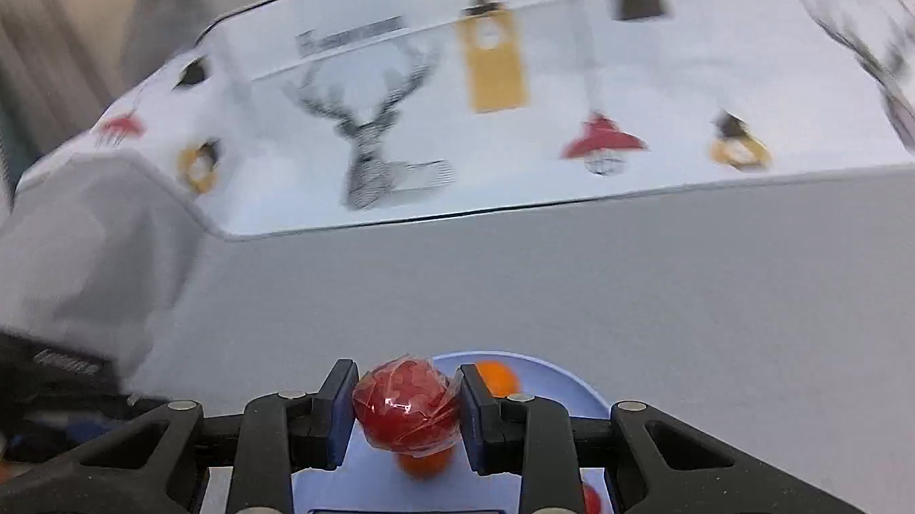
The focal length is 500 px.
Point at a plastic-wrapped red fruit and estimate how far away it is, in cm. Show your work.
Location: (406, 402)
Edges: (391, 361), (422, 455)
Size in pixels = √((422 − 391)² + (455 − 361)²) = 99 px
Real size ≈ 2.7 cm
Depth = focal length × real size / size in pixels = 500 × 2.7 / 99 = 13.6 cm
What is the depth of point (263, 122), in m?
0.62
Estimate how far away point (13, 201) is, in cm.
66.0
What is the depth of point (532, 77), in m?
0.49
